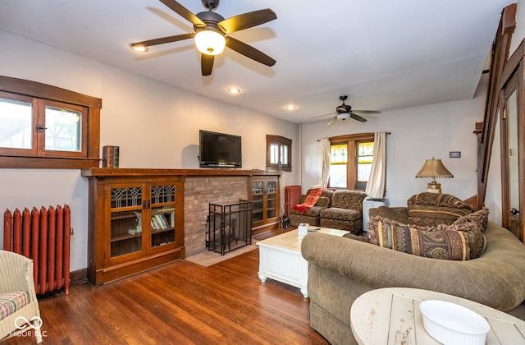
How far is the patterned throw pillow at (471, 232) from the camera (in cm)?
158.9
